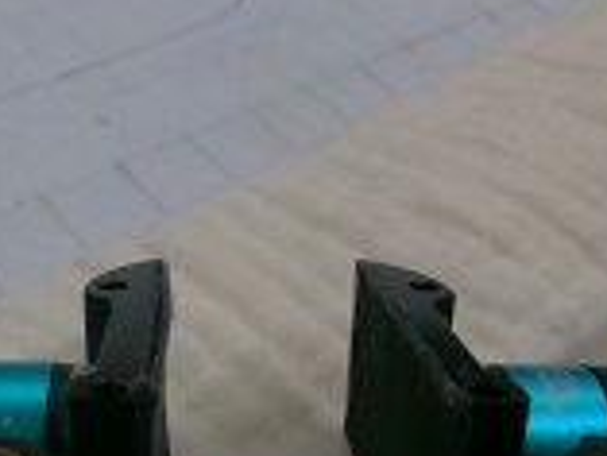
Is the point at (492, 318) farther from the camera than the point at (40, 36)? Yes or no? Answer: no
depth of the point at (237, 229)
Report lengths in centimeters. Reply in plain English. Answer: Roughly 16.9 centimetres.
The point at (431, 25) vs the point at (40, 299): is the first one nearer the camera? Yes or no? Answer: no
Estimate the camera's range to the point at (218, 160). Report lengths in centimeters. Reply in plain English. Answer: The camera is 19.2 centimetres from the point at (218, 160).
